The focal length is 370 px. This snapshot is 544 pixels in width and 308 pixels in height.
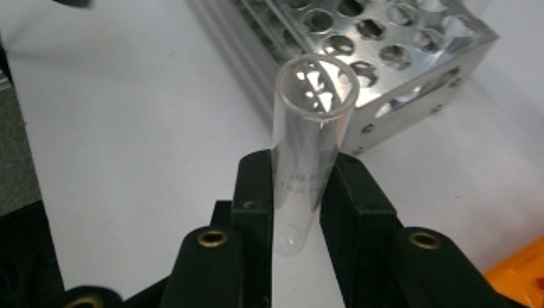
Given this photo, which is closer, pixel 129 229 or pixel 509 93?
pixel 129 229

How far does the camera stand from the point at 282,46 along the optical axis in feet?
0.829

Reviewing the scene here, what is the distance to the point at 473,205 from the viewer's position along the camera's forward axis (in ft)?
0.815

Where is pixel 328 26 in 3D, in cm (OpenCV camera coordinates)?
(3.4, -7.7, 22.2)

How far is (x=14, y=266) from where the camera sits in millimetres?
355

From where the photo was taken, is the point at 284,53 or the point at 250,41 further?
the point at 250,41

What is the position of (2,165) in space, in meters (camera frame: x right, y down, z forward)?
(-0.759, 0.031, 1.002)

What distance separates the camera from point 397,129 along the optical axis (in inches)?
10.41

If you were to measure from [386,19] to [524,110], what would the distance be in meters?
0.141

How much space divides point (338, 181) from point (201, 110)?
0.706 ft

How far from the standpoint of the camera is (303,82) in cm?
7.3

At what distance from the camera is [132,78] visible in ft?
0.986

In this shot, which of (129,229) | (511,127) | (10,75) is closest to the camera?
(129,229)

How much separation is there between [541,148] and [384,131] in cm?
11.7

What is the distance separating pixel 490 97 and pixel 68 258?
326 mm

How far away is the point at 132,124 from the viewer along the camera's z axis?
0.282m

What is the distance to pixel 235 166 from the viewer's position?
0.264 meters
